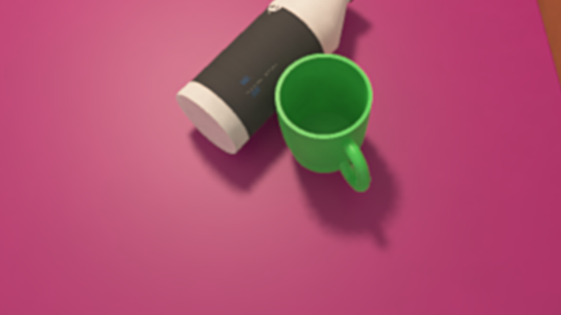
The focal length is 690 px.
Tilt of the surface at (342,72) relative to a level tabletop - 89°
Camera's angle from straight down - 24°
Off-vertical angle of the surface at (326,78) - 3°
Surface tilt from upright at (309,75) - 2°
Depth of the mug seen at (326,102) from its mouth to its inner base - 81mm
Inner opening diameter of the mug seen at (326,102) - 68mm
